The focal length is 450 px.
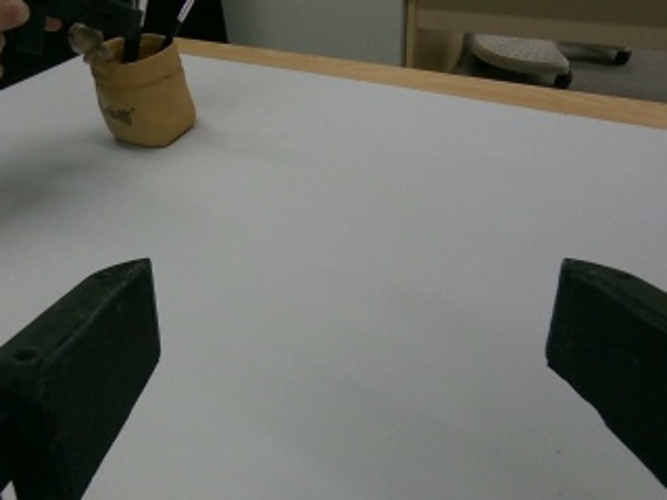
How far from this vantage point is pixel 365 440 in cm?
19.9

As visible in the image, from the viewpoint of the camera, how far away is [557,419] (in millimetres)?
201

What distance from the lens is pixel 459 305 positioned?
0.823ft

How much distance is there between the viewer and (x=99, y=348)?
0.069m

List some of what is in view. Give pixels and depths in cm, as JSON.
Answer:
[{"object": "holder", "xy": [144, 92], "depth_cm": 36.7}]

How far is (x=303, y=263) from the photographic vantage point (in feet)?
0.926

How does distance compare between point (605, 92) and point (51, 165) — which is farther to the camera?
point (605, 92)

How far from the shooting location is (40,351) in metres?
0.059

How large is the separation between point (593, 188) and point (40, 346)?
343 millimetres

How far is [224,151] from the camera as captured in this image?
1.271ft

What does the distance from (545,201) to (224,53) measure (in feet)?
1.617

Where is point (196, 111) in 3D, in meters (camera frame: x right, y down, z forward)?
(-0.138, -0.140, 0.451)

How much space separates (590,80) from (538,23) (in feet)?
2.158

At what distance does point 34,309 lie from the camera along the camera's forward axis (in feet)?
0.869

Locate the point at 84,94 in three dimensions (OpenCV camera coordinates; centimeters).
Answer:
(-28.7, -17.9, 50.6)

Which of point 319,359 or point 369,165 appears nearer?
point 319,359

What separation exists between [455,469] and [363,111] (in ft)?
1.066
